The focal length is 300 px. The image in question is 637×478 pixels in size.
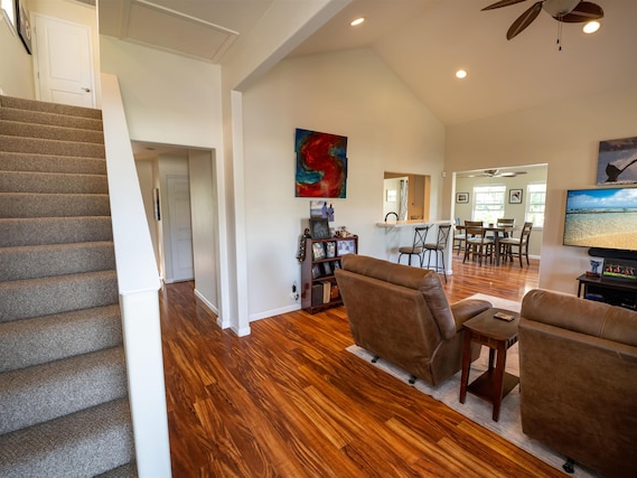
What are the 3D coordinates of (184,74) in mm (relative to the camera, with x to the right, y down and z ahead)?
(-1463, -1783, 3167)

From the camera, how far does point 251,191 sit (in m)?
3.69

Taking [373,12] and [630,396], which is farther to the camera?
[373,12]

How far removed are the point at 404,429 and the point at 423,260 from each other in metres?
4.62

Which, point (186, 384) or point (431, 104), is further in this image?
point (431, 104)

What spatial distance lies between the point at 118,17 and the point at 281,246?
9.13 ft

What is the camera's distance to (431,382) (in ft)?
7.63

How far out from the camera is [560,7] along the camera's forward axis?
259 centimetres

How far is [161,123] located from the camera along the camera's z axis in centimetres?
307

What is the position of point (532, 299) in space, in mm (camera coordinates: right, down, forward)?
(1157, 328, 1656)

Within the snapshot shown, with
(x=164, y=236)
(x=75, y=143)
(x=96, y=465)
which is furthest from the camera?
(x=164, y=236)

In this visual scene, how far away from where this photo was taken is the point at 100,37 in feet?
8.91

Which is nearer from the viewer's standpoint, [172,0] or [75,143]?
[172,0]

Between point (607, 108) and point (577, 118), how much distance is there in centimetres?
33

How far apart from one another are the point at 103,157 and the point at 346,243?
124 inches

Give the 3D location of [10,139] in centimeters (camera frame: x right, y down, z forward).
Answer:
(-275, -89, 255)

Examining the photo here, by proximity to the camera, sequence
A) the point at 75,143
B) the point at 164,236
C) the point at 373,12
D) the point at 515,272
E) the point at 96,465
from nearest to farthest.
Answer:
the point at 96,465 → the point at 75,143 → the point at 373,12 → the point at 164,236 → the point at 515,272

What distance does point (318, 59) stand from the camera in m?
4.17

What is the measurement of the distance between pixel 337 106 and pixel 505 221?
6498 millimetres

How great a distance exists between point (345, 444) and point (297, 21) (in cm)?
288

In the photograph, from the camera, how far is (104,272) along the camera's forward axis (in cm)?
188

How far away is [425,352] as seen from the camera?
2240 millimetres

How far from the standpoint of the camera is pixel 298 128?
13.3 ft
